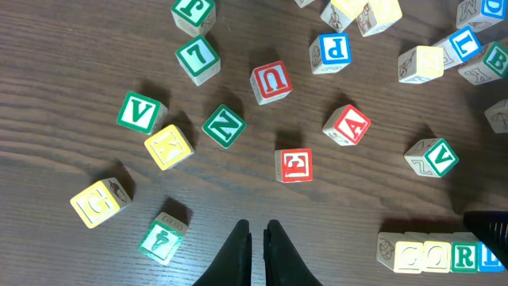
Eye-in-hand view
Prompt: Width of the cropped cube at column 163, row 239 please. Use centimeters.
Response: Around 2.9 cm

Prompt: Grasp planning: width of the green picture cube at column 225, row 125? Use centimeters.
Response: Around 3.0 cm

Prompt: Work out how far the green picture cube at column 225, row 125 is from the camera's viewpoint. Use centimeters.
Response: Around 23.0 cm

Prompt: Where along the depth axis is the cropped cube at column 163, row 239, counting from the camera? Use centimeters.
Response: Around 22.0 cm

Prompt: If I drew a straight line from the green picture cube at column 225, row 125 to the cropped cube at column 163, row 239, how long would it be? Use centimeters.
Response: Around 11.1 cm

